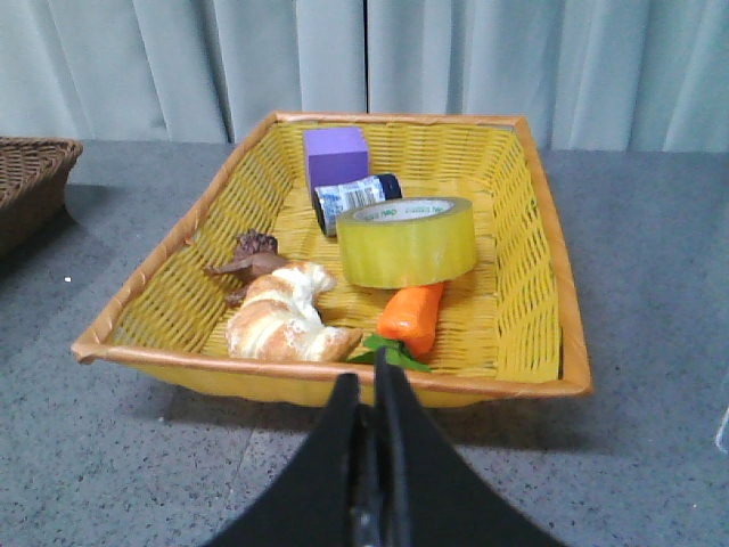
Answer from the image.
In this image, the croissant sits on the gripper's left.
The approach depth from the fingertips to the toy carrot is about 23.5 cm.
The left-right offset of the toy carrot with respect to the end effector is 2.6 cm to the right.
